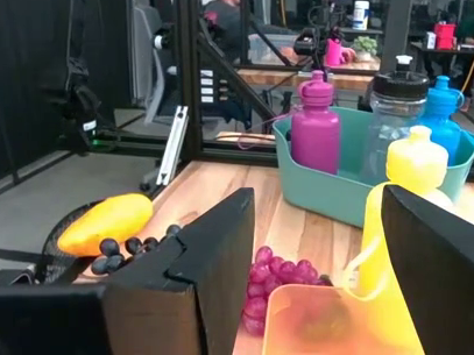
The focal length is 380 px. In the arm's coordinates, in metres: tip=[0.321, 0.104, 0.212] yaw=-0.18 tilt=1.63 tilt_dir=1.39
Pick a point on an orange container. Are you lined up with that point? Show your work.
Orange container: at (317, 316)
Going straight down, the gripper lands: below the image
Offset right in the image ≈ 0.010 m
Offset up in the image ≈ 0.158 m
Image right, in the arm's axes = (cos(yaw), sin(yaw)) = (cos(-0.18), sin(-0.18)) = (0.984, -0.179)
Image up, in the arm's axes = (-sin(yaw), cos(yaw)) = (0.179, 0.984)
Move = offset right · image right + offset up · image up = 0.010 · (0.984, -0.179) + 0.158 · (0.179, 0.984) = (0.038, 0.154) m
Target = tip + move = (0.321, 0.104) + (0.038, 0.154) = (0.359, 0.258) m
Length of the move = √(0.038² + 0.154²) = 0.159 m
Lined up (within 0.02 m)? 0.159 ≥ 0.02, so no
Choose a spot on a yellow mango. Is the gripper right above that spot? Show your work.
Yellow mango: at (114, 220)
Going straight down, the gripper lands: below the image
Offset right in the image ≈ -0.223 m
Offset up in the image ≈ 0.304 m
Image right, in the arm's axes = (cos(yaw), sin(yaw)) = (cos(-0.18), sin(-0.18)) = (0.984, -0.179)
Image up, in the arm's axes = (-sin(yaw), cos(yaw)) = (0.179, 0.984)
Move = offset right · image right + offset up · image up = -0.223 · (0.984, -0.179) + 0.304 · (0.179, 0.984) = (-0.165, 0.339) m
Target = tip + move = (0.321, 0.104) + (-0.165, 0.339) = (0.156, 0.443) m
Length of the move = √((-0.165)² + 0.339²) = 0.377 m
Lined up (within 0.02 m)? 0.377 ≥ 0.02, so no
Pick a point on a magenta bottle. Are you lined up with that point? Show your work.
Magenta bottle: at (317, 127)
Going straight down, the gripper lands: below the image
Offset right in the image ≈ 0.026 m
Offset up in the image ≈ 0.412 m
Image right, in the arm's axes = (cos(yaw), sin(yaw)) = (cos(-0.18), sin(-0.18)) = (0.984, -0.179)
Image up, in the arm's axes = (-sin(yaw), cos(yaw)) = (0.179, 0.984)
Move = offset right · image right + offset up · image up = 0.026 · (0.984, -0.179) + 0.412 · (0.179, 0.984) = (0.099, 0.401) m
Target = tip + move = (0.321, 0.104) + (0.099, 0.401) = (0.420, 0.505) m
Length of the move = √(0.099² + 0.401²) = 0.413 m
Lined up (within 0.02 m)? 0.413 ≥ 0.02, so no
